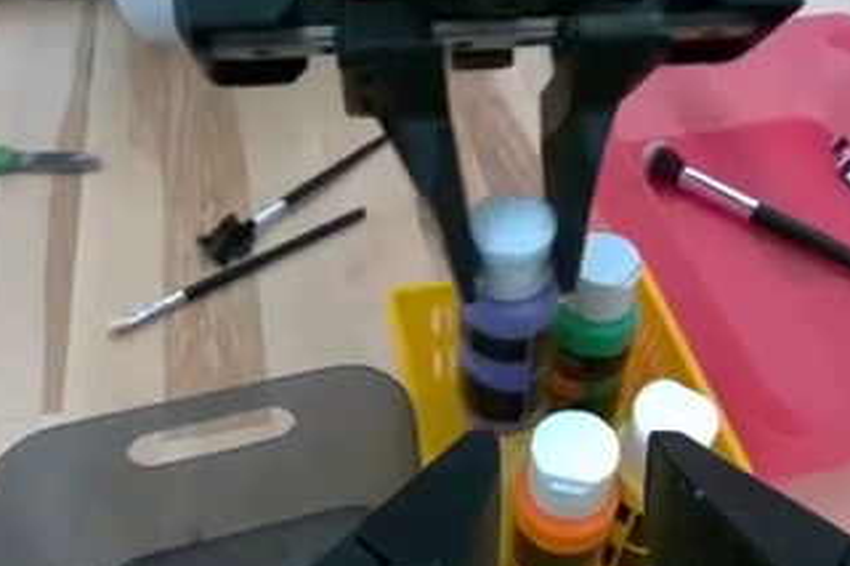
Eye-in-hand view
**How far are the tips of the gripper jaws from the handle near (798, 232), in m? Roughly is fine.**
That's about 0.39 metres.

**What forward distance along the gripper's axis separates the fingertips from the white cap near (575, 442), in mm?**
136 millimetres forward.

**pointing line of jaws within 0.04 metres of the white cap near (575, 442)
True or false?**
false

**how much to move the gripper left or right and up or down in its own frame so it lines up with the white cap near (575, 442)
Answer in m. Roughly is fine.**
Move the gripper 0.01 metres right and 0.07 metres down.

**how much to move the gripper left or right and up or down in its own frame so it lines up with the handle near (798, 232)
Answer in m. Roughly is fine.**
To center the handle near (798, 232) on the tool axis, the gripper moves 0.15 metres right and 0.07 metres down.

